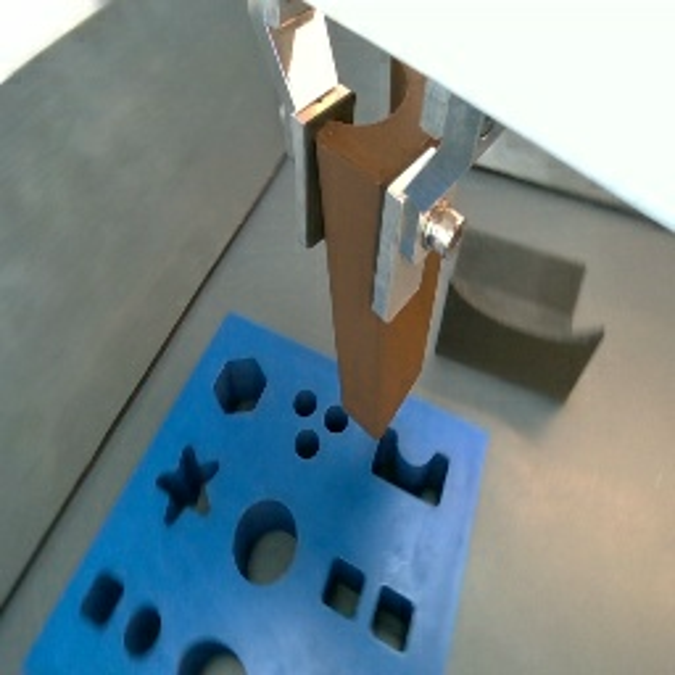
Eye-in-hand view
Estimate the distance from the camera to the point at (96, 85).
15.5 in

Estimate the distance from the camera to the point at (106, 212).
15.1 in

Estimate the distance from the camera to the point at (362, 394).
8.7 in

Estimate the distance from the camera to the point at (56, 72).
14.6 in

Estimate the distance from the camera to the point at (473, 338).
14.4 in

